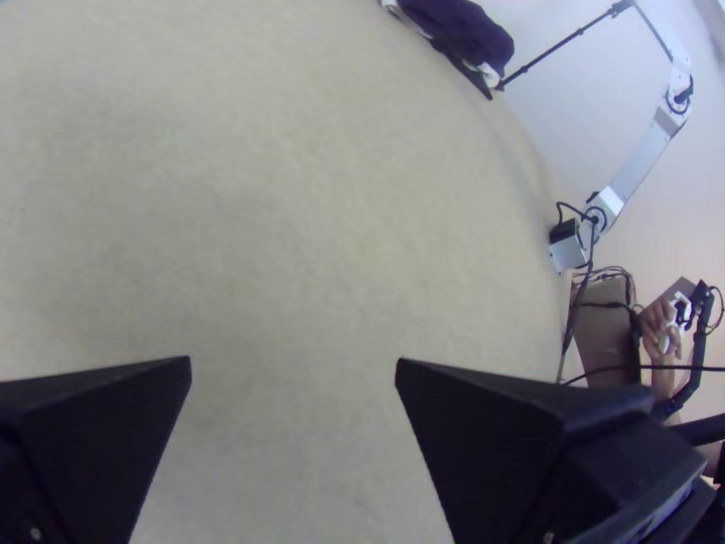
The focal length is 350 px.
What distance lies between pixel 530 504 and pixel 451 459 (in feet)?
0.096

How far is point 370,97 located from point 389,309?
0.737 feet

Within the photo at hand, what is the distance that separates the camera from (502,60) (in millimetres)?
584

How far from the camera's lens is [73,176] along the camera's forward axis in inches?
5.63

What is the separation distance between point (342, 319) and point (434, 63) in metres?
0.477

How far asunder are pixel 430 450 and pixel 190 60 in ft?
0.966

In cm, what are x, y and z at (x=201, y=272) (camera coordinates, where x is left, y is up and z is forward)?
(8.9, 0.0, 18.0)

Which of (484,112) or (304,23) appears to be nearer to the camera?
(304,23)

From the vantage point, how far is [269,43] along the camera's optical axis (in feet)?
0.897

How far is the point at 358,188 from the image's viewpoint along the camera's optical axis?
27.8cm

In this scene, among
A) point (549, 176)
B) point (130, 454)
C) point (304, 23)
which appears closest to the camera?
point (130, 454)

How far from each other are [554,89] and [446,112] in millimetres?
1360

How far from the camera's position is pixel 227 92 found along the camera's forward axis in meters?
0.227

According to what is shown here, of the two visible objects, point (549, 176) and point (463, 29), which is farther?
point (549, 176)

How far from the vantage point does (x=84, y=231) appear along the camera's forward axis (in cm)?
14.2

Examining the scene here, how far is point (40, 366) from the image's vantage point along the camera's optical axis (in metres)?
0.110

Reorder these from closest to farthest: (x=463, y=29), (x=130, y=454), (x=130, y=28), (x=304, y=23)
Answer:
(x=130, y=454), (x=130, y=28), (x=304, y=23), (x=463, y=29)

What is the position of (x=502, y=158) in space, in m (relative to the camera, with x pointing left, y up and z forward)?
(-0.238, 0.182, 0.520)

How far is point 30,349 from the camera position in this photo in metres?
0.109

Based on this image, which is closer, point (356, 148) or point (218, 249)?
point (218, 249)

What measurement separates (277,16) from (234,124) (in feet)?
0.618

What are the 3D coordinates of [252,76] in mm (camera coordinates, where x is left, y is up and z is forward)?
(84, 166, 247)

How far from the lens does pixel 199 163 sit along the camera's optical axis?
0.197 m
